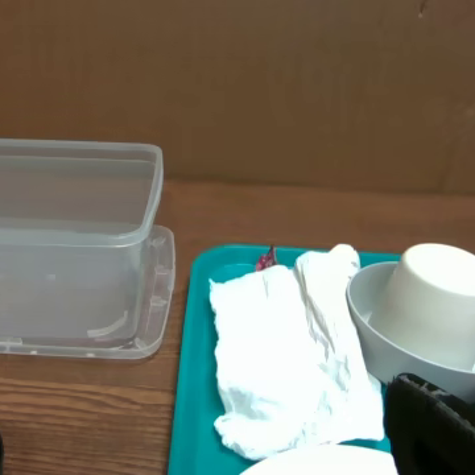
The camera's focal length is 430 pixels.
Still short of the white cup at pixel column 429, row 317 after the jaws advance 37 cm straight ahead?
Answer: no
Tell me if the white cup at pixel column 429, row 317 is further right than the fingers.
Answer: yes
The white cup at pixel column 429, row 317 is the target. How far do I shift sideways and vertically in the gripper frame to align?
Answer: You'd move 15.6 cm right and 9.1 cm down.
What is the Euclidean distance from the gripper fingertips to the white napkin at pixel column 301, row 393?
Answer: Looks like 20.6 cm.
